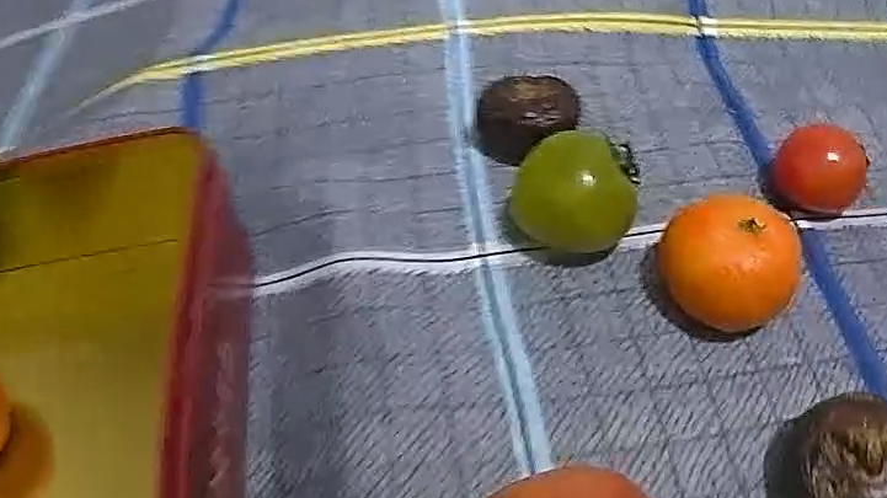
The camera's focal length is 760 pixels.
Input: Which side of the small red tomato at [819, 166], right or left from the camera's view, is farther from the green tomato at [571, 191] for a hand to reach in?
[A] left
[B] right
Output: B
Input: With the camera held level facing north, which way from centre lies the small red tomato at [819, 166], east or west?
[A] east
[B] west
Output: A
